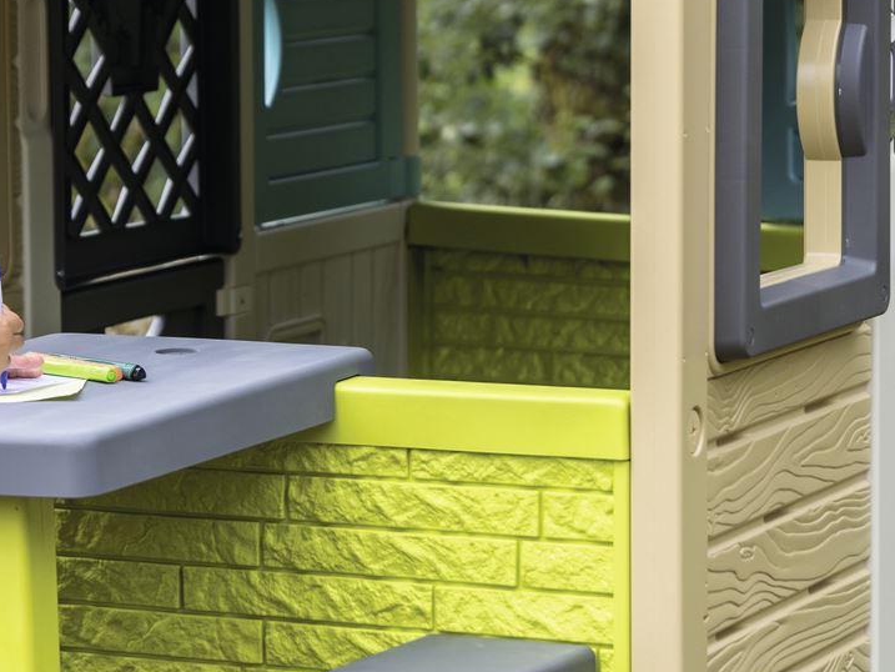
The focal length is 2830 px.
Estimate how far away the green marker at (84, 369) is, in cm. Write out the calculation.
Opposite edges: (40, 364), (128, 377)
True span parallel to the image plane ≈ 13.1 cm
Apparent span = √((128 − 40)² + (377 − 364)²) = 89 px
Depth = focal length × true span / apparent span = 2830 × 13.1 / 89 = 416.6 cm
